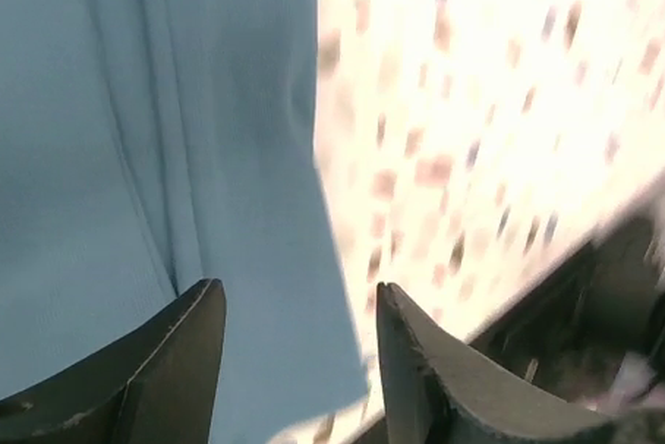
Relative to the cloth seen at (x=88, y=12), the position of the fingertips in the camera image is lower.
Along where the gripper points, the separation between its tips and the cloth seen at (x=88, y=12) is 5 inches.
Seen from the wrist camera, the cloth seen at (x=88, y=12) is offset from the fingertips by 4 inches left.
